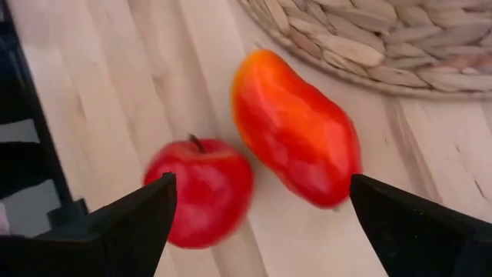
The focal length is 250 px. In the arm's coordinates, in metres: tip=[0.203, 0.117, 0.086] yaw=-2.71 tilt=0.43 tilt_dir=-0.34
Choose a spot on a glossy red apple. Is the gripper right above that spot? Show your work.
Glossy red apple: pixel (211, 168)
Spot straight below the gripper: (286, 164)
Gap right in the image ≈ -0.048 m
Gap up in the image ≈ -0.003 m
Image right, in the arm's axes = (cos(yaw), sin(yaw)) = (cos(-2.71), sin(-2.71)) = (-0.908, -0.418)
Image up, in the arm's axes = (-sin(yaw), cos(yaw)) = (0.418, -0.908)
Move = gap right · image right + gap up · image up = -0.048 · (-0.908, -0.418) + (-0.003) · (0.418, -0.908) = (0.042, 0.023) m
Target = tip + move = (0.203, 0.117) + (0.042, 0.023) = (0.245, 0.140) m
Length of the move = √(0.042² + 0.023²) = 0.048 m
Lined up (within 0.02 m)? 0.048 ≥ 0.02, so no
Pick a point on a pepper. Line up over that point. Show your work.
Pepper: pixel (296, 129)
Spot straight below the gripper: (286, 164)
Gap right in the image ≈ 0.006 m
Gap up in the image ≈ 0.022 m
Image right, in the arm's axes = (cos(yaw), sin(yaw)) = (cos(-2.71), sin(-2.71)) = (-0.908, -0.418)
Image up, in the arm's axes = (-sin(yaw), cos(yaw)) = (0.418, -0.908)
Move = gap right · image right + gap up · image up = 0.006 · (-0.908, -0.418) + 0.022 · (0.418, -0.908) = (0.004, -0.022) m
Target = tip + move = (0.203, 0.117) + (0.004, -0.022) = (0.207, 0.095) m
Length of the move = √(0.004² + (-0.022)²) = 0.022 m
Lined up already (within 0.02 m)? 0.022 ≥ 0.02, so no
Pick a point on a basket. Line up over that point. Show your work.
Basket: pixel (407, 47)
Spot straight below the gripper: (286, 164)
Gap right in the image ≈ 0.075 m
Gap up in the image ≈ 0.076 m
Image right, in the arm's axes = (cos(yaw), sin(yaw)) = (cos(-2.71), sin(-2.71)) = (-0.908, -0.418)
Image up, in the arm's axes = (-sin(yaw), cos(yaw)) = (0.418, -0.908)
Move = gap right · image right + gap up · image up = 0.075 · (-0.908, -0.418) + 0.076 · (0.418, -0.908) = (-0.036, -0.100) m
Target = tip + move = (0.203, 0.117) + (-0.036, -0.100) = (0.167, 0.017) m
Length of the move = √((-0.036)² + (-0.100)²) = 0.106 m
Lined up already (within 0.02 m)? 0.106 ≥ 0.02, so no
